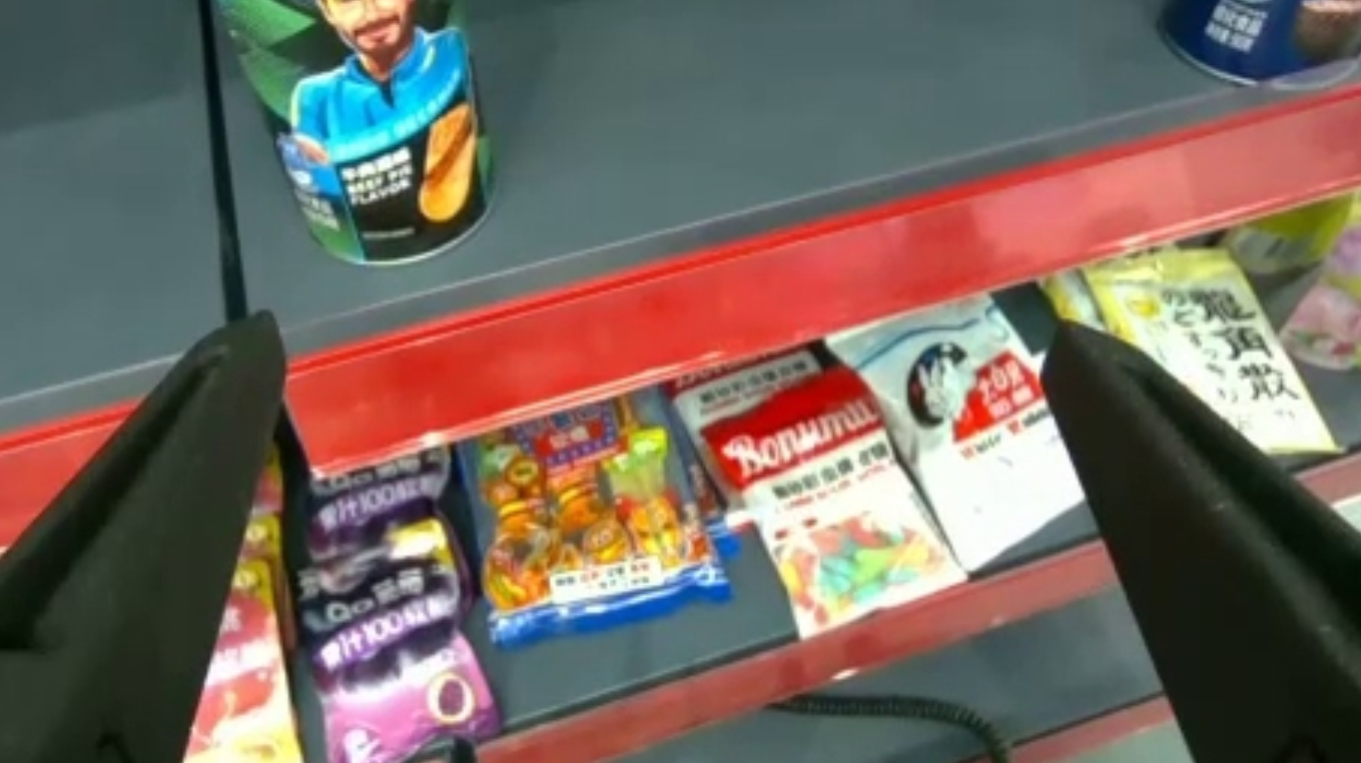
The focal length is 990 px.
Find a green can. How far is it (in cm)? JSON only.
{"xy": [344, 46], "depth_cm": 24.7}
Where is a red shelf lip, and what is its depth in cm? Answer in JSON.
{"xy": [629, 331], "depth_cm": 30.9}
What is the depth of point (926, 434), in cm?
69.5
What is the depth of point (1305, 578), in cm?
8.7
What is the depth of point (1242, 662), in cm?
9.0
